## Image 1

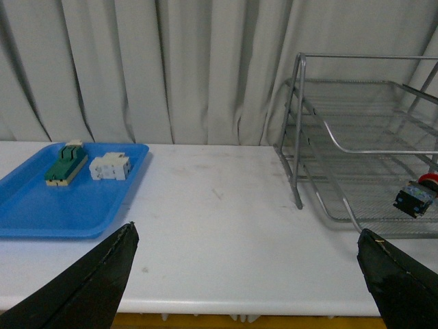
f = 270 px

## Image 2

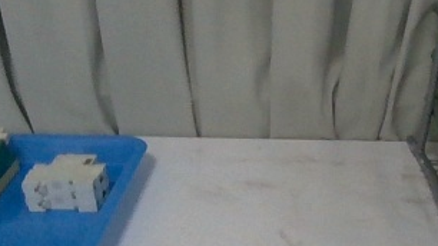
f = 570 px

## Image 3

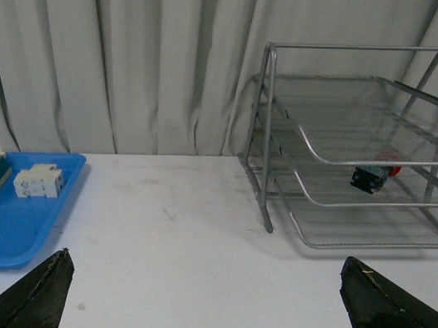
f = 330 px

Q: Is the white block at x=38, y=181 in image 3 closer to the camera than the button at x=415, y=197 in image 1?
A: no
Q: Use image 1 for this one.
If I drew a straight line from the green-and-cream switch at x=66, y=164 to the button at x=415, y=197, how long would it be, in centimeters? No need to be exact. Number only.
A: 63
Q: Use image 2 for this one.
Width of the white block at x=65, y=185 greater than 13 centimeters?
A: no
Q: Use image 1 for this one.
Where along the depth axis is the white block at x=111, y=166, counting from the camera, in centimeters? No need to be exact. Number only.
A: 58
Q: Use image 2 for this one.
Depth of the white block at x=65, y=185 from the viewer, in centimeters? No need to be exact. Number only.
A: 58
